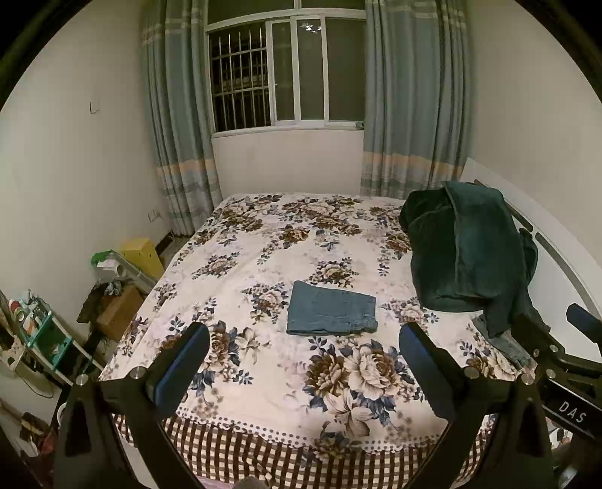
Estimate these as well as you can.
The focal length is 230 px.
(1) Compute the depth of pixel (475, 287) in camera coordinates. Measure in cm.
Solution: 79.5
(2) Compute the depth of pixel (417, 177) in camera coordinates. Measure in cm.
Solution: 182.8
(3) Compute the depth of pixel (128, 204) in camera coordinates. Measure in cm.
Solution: 168.1
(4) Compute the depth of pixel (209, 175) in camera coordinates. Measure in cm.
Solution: 202.6
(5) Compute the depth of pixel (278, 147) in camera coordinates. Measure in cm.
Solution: 193.6
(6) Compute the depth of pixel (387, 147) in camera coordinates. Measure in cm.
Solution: 171.3
